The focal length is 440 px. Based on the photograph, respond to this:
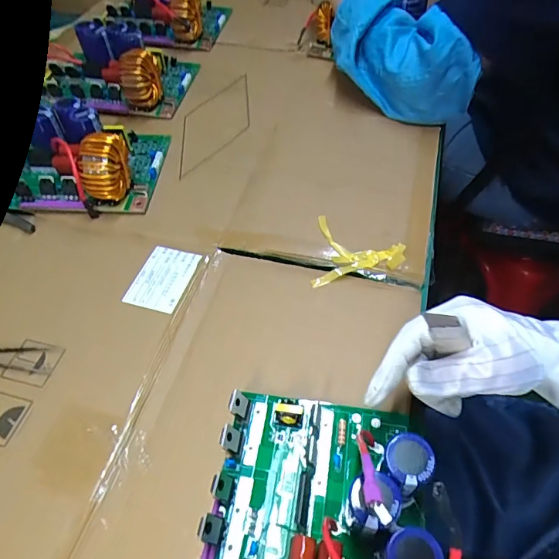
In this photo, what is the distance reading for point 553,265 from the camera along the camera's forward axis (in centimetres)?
73.6

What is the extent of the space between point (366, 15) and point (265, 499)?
512 mm

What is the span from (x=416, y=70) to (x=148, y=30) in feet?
1.351

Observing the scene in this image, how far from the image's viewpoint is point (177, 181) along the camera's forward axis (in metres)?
0.492

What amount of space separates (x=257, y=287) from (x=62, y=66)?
43.9cm

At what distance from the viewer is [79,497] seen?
309 mm

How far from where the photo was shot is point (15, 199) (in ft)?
1.540

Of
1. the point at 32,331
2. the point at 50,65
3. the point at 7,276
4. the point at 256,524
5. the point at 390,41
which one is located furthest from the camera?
the point at 50,65

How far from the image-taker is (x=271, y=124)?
55.2cm

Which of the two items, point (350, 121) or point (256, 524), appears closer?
point (256, 524)

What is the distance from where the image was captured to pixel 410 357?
0.280 m

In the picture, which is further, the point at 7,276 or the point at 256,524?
the point at 7,276

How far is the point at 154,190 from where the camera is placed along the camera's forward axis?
478 millimetres

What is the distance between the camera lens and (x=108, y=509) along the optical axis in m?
0.304

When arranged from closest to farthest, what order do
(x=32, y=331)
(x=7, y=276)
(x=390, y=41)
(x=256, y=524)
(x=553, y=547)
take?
(x=256, y=524) < (x=553, y=547) < (x=32, y=331) < (x=7, y=276) < (x=390, y=41)

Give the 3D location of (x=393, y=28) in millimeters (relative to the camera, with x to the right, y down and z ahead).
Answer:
(135, -298, 507)

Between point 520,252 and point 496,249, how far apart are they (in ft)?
0.124

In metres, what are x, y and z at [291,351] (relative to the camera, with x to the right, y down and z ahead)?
(0.010, 0.060, 0.362)

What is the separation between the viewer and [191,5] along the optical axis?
62.2cm

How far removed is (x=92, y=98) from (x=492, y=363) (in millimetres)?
561

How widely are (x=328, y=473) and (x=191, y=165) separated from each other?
14.33 inches

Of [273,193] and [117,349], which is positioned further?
[273,193]

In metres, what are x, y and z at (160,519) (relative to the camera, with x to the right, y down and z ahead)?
(-0.080, 0.161, 0.299)
